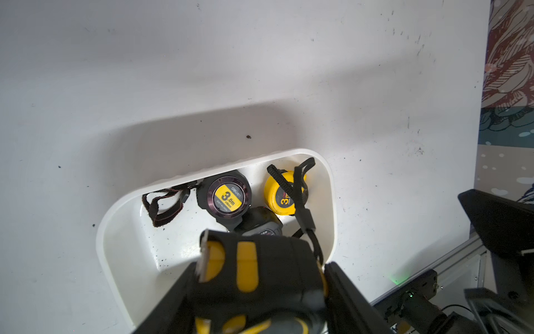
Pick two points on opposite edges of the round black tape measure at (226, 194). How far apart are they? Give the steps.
True size ≈ 5.5 cm
Edge pixels: (210, 214), (243, 176)
Apparent size = √((243 - 210)² + (214 - 176)²) = 50 px
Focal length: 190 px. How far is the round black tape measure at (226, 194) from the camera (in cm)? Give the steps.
Distance = focal length × true size / apparent size = 190 × 5.5 / 50 = 20.9 cm
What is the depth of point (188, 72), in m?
0.216
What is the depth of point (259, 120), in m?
0.253
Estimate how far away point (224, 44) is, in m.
0.223
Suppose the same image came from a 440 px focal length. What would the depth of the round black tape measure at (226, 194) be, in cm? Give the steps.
Distance = focal length × true size / apparent size = 440 × 5.5 / 50 = 48.4 cm
